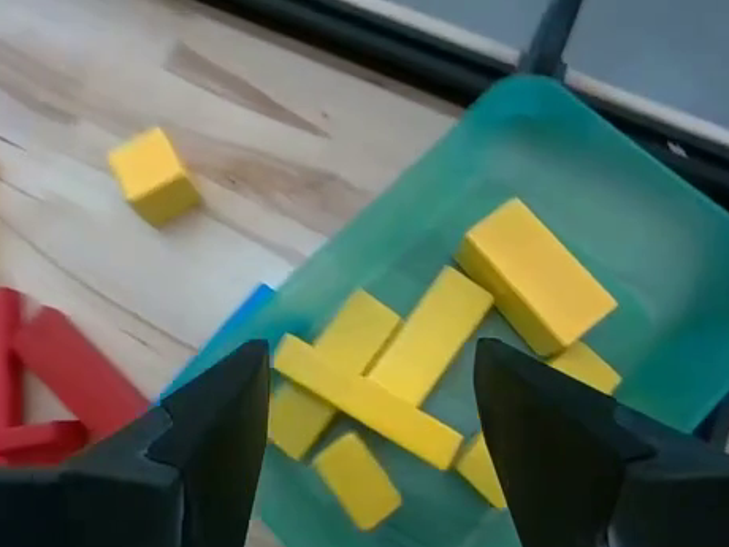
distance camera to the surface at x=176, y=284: 247 mm
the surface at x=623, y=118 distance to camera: 252 mm
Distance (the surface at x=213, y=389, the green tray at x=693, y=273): 228 mm
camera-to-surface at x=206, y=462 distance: 66 mm
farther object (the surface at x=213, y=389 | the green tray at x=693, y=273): the green tray at x=693, y=273
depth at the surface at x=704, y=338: 211 mm
